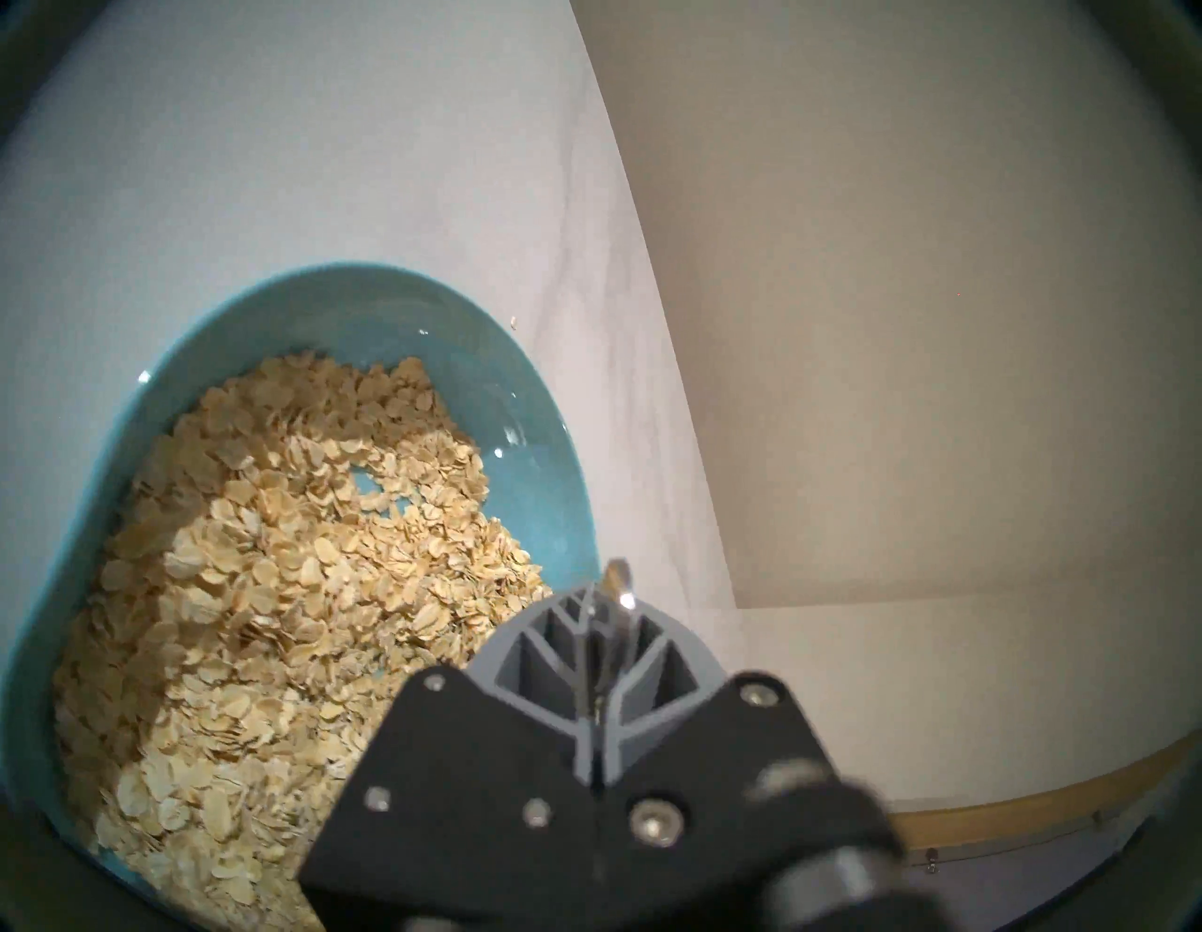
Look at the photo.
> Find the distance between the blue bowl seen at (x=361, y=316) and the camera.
Approximately 135 mm.
